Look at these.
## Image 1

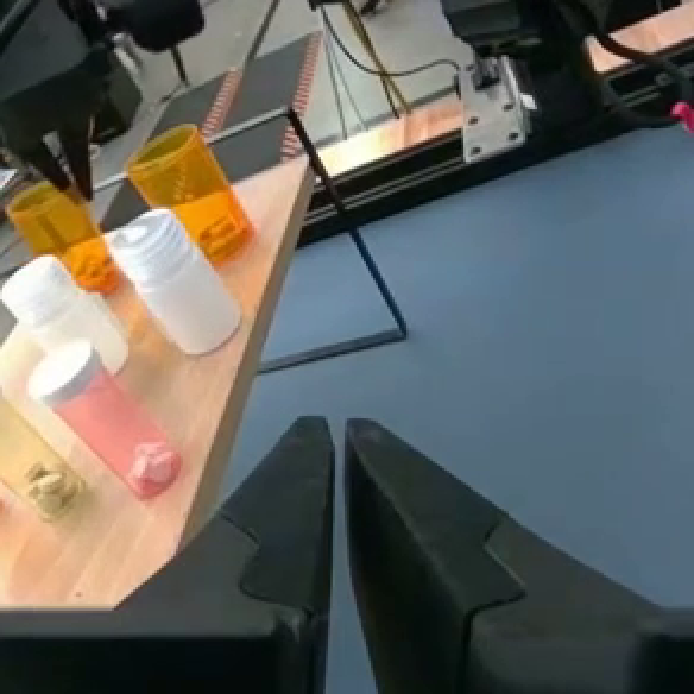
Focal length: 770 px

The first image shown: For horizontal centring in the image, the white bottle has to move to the right.
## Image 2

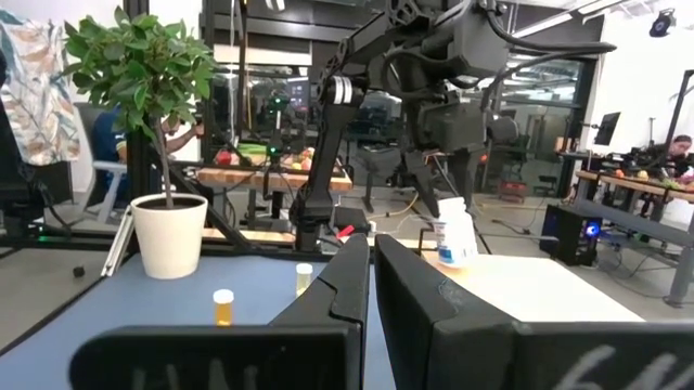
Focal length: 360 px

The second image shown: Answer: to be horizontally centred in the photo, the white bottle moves left.
